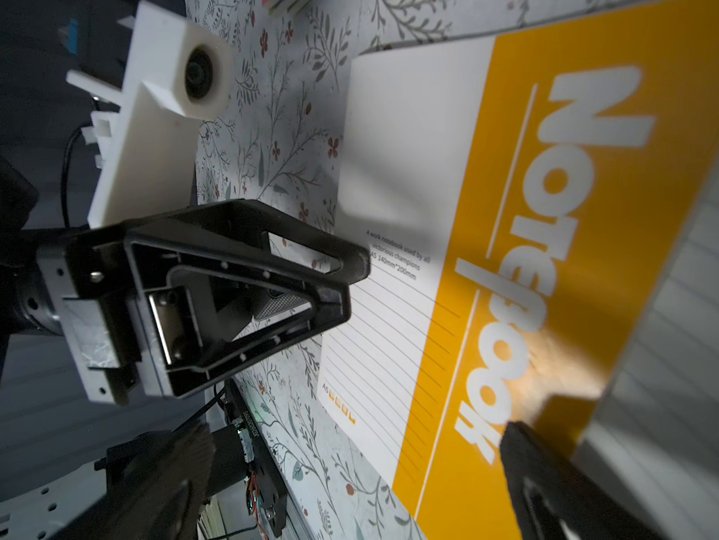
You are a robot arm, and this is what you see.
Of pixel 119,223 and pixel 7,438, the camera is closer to pixel 119,223.
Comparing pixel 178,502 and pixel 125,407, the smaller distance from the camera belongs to pixel 178,502.
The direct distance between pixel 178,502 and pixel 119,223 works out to 4 inches.
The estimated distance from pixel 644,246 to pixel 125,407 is 30 inches.
